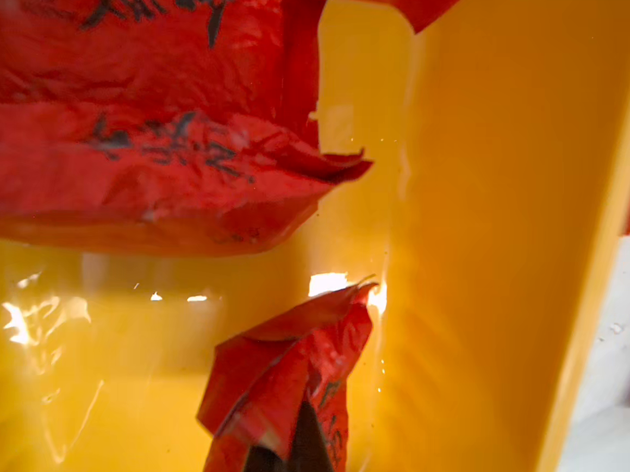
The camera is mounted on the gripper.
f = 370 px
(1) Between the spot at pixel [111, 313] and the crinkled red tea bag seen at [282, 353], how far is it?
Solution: 2.9 inches
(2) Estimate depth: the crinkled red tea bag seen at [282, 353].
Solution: 3.4 inches
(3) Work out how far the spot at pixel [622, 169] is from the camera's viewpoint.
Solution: 2.7 inches
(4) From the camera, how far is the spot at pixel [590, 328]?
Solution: 3.2 inches
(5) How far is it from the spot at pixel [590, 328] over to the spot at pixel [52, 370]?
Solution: 6.2 inches
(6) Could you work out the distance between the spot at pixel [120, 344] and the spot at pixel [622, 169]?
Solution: 5.8 inches
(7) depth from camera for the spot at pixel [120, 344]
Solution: 5.1 inches
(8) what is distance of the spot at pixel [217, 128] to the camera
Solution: 2.5 inches
